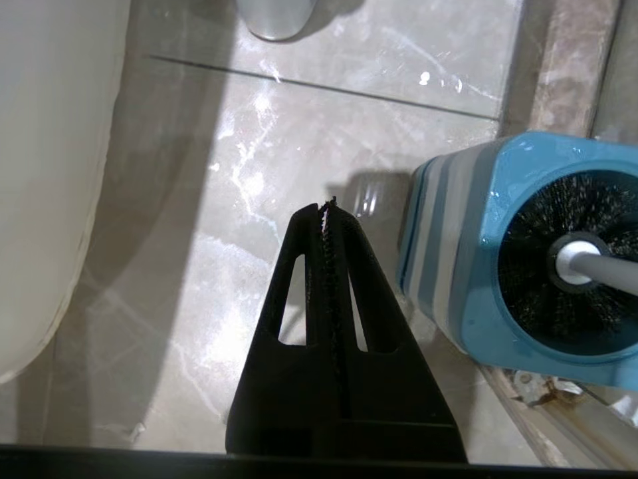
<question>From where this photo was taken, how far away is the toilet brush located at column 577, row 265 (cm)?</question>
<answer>around 17.5 cm</answer>
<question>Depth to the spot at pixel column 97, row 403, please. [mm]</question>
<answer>around 362 mm</answer>
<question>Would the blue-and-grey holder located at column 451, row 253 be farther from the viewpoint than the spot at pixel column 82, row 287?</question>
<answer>nope</answer>
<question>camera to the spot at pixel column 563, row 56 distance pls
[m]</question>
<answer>around 0.280 m</answer>
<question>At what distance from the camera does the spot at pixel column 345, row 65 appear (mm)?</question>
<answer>around 335 mm</answer>
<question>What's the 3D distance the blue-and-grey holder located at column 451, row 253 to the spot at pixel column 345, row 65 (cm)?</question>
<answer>around 20.0 cm</answer>
